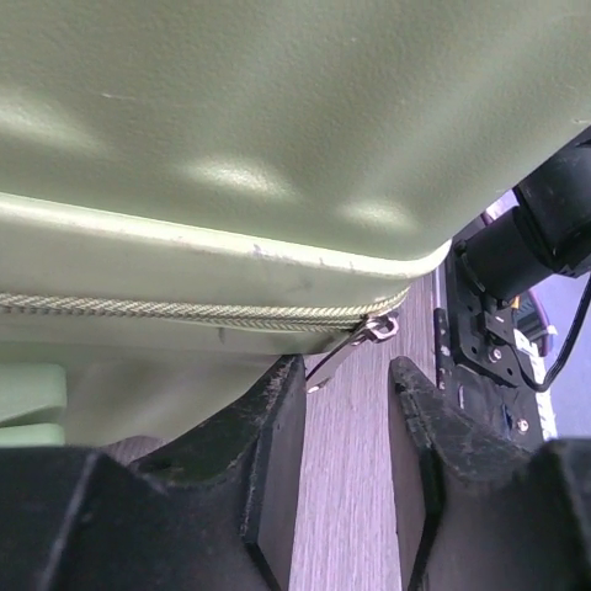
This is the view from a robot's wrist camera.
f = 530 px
Operator: how far left-right is the zip slider at column 378, row 326 relative to the hand
(in centimeters) Leave out the unit. Count right as positive.
Robot: 0.9
